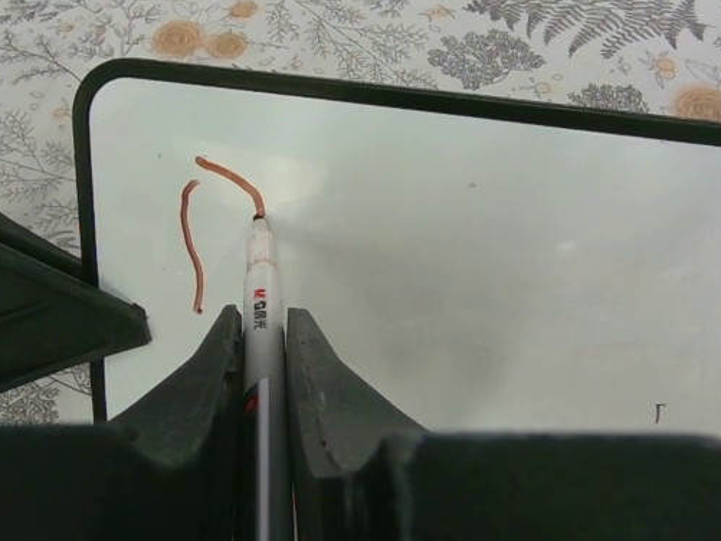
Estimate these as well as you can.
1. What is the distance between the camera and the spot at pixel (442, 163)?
Around 7.0 inches.
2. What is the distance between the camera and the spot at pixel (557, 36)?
Around 17.4 inches.
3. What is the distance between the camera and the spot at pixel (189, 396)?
Around 3.5 inches.
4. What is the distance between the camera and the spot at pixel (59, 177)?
Around 15.3 inches.
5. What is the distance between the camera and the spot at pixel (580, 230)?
Around 7.5 inches.
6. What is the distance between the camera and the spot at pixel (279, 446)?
Around 4.0 inches.
